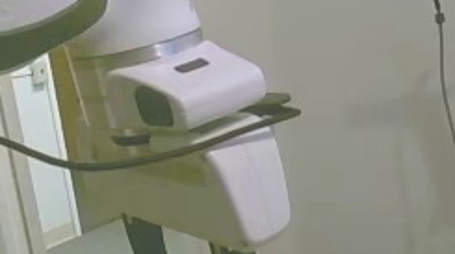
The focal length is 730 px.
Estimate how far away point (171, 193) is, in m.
0.47
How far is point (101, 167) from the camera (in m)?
0.54
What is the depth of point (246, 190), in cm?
41.2
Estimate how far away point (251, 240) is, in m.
0.42
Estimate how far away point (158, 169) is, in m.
0.47
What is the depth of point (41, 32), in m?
0.39
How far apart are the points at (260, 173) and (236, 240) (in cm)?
4.2
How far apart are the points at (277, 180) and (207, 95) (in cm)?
6.6
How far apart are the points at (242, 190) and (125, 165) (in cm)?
12.4
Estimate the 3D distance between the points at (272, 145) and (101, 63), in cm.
11.2
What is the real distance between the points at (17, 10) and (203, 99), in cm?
10.7
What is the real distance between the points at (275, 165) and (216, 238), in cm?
5.9
